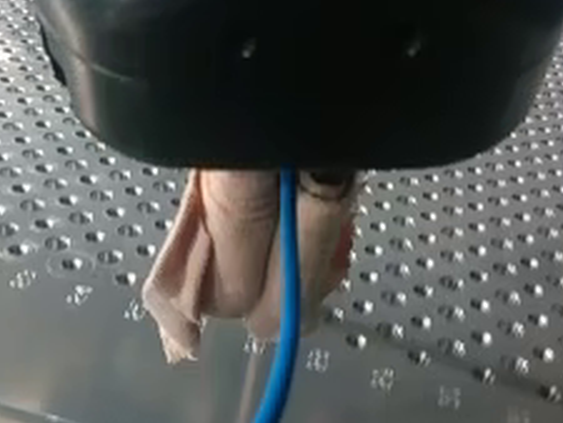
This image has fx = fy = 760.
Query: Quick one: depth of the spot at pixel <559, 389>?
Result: Measured from the camera, the spot at pixel <559, 389> is 24.3 cm away.
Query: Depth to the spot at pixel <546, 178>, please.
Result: The depth of the spot at pixel <546, 178> is 38.7 cm.
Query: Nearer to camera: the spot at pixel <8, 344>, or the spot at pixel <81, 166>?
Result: Comparing the spot at pixel <8, 344> with the spot at pixel <81, 166>, the nearer to the camera is the spot at pixel <8, 344>.
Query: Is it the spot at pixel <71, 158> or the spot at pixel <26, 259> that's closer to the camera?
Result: In the comparison between the spot at pixel <71, 158> and the spot at pixel <26, 259>, the closer to the camera is the spot at pixel <26, 259>.
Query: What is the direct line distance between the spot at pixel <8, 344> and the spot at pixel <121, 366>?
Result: distance from the spot at pixel <8, 344> to the spot at pixel <121, 366> is roughly 3.4 cm
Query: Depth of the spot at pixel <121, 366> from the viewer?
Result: Looking through the camera, the spot at pixel <121, 366> is about 21.6 cm away.
